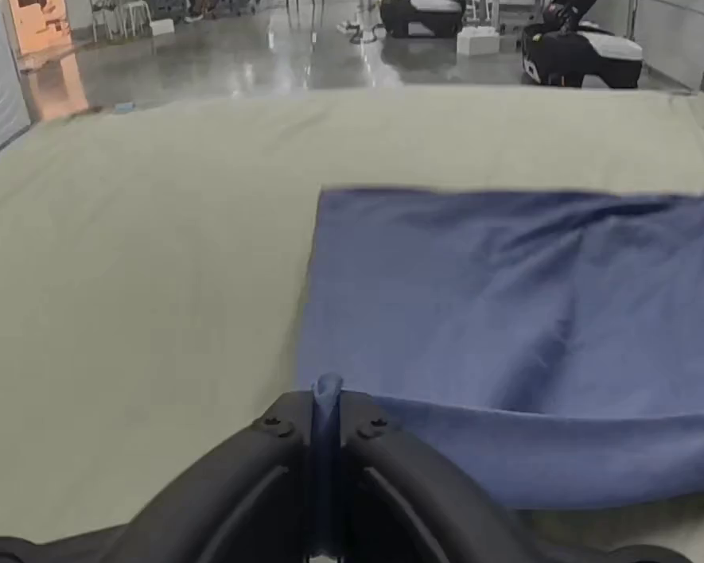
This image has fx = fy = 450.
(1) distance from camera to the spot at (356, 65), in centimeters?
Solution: 288.2 cm
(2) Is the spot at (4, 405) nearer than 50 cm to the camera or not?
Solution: yes
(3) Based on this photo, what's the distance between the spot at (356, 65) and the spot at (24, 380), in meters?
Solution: 3.038 m
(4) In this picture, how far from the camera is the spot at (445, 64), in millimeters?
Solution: 2845 mm
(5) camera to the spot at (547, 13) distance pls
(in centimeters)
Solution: 215.4 cm
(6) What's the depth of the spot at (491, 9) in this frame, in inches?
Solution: 134.0 in
